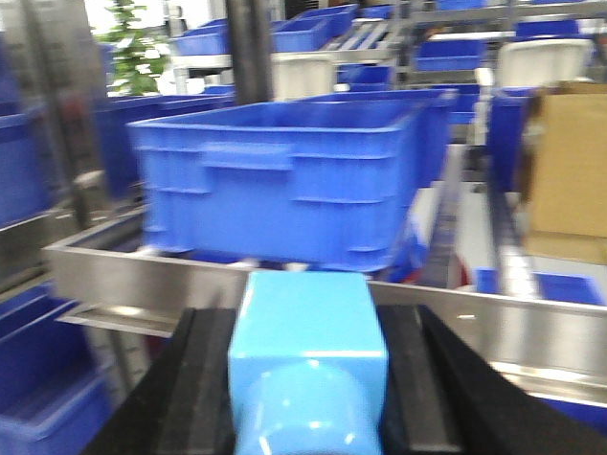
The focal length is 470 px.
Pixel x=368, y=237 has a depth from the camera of 53 centimetres.
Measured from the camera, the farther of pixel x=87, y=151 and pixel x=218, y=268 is pixel x=87, y=151.
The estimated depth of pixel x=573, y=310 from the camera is 47 centimetres.
